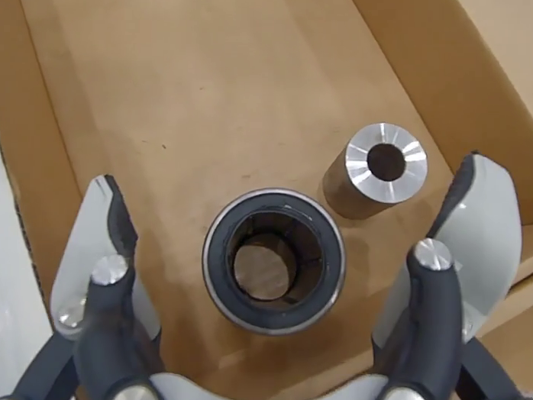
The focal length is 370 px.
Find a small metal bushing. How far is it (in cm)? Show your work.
Location: (381, 169)
Opposite edges: (355, 135), (390, 206)
Span in the image = √((390 − 355)² + (206 − 135)²) = 79 px
Real span ≈ 3.5 cm
Depth = focal length × real span / span in the image = 370 × 3.5 / 79 = 16.4 cm
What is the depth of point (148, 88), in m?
0.22
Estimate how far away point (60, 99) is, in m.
0.21
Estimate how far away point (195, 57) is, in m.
0.23
